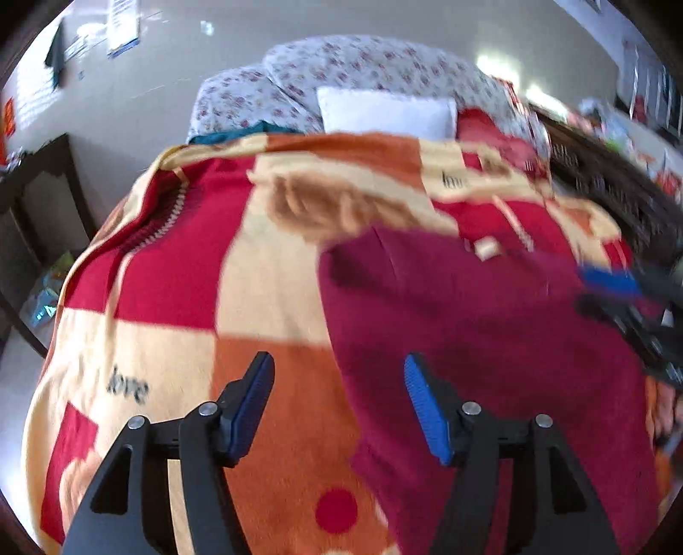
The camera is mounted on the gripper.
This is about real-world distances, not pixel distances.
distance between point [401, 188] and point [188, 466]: 36.2 centimeters.
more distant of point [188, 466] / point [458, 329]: Point [458, 329].
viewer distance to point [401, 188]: 33.6 centimeters.
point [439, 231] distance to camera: 28.3 centimeters.
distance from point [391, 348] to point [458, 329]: 5.3 centimeters.
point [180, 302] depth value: 18.1 centimeters.
